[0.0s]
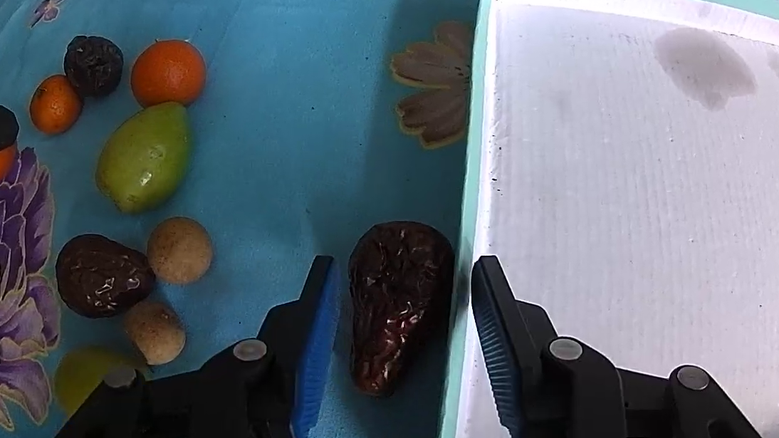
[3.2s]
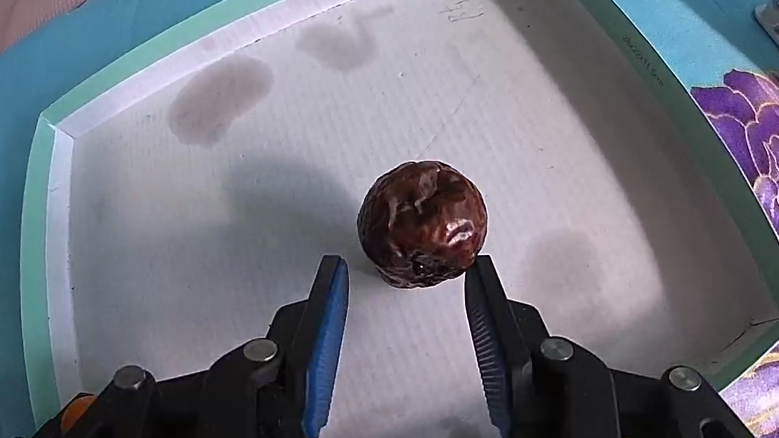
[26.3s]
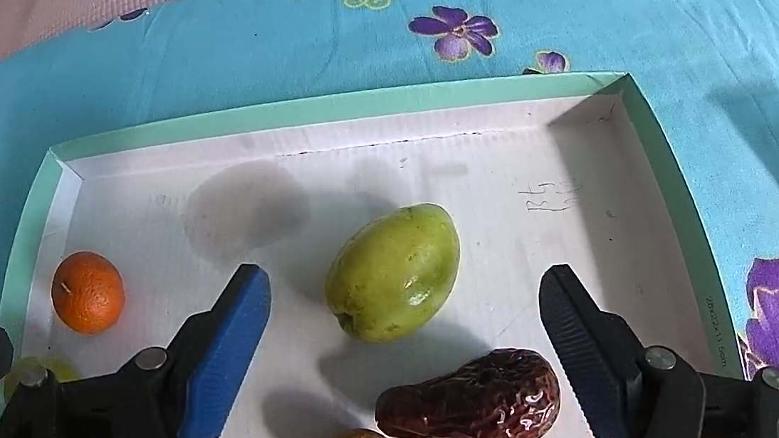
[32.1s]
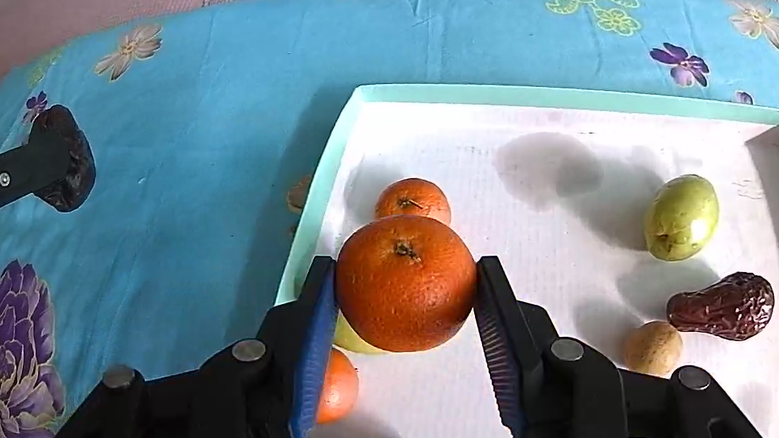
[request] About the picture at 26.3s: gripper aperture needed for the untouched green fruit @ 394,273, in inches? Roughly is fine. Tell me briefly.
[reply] Side to side, the width of the untouched green fruit @ 394,273 is about 2 in.
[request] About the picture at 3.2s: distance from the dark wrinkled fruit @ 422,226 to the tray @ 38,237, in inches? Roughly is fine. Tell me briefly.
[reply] The distance from the dark wrinkled fruit @ 422,226 to the tray @ 38,237 is 8 in.
